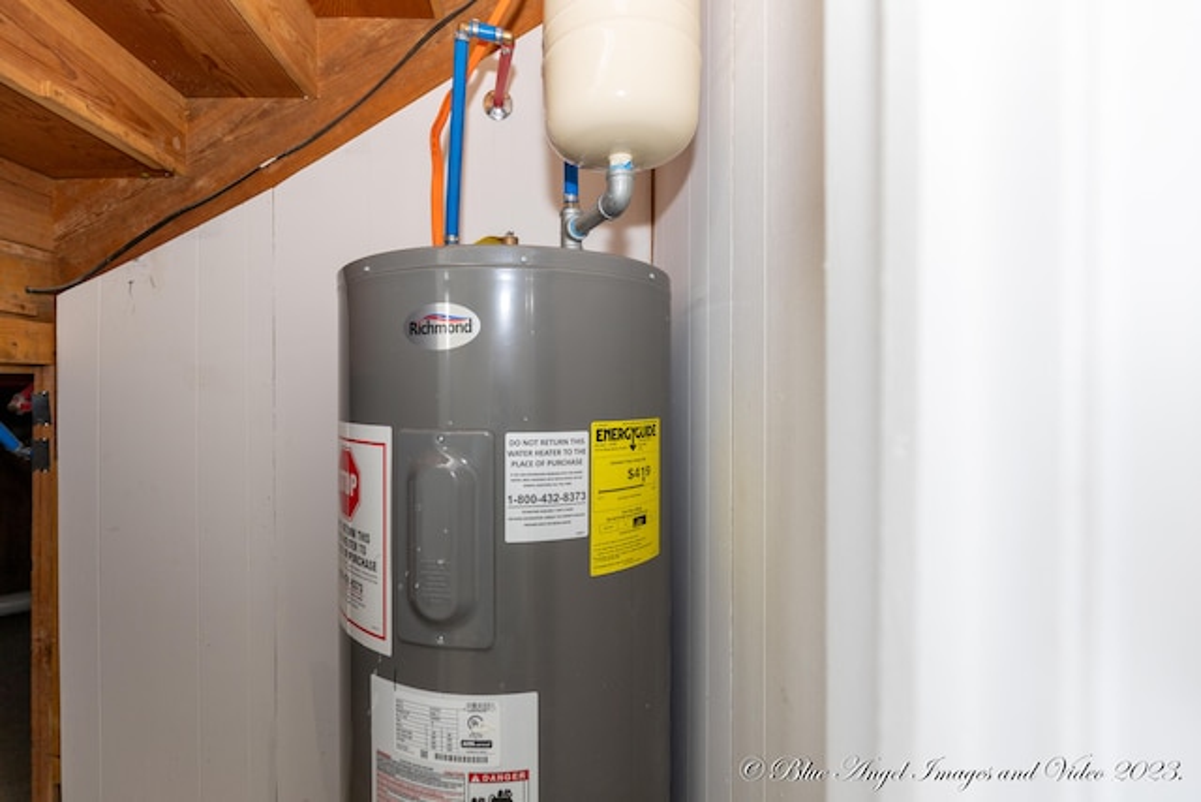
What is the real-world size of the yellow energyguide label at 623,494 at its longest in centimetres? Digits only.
18.9
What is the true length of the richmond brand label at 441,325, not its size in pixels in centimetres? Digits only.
8.5
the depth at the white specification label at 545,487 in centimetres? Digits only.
78.6
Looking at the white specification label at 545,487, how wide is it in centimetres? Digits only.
12.8
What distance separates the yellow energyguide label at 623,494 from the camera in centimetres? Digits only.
83.3
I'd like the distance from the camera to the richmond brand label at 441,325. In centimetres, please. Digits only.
78.0
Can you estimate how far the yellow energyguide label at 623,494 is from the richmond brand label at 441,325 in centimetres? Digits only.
30.0
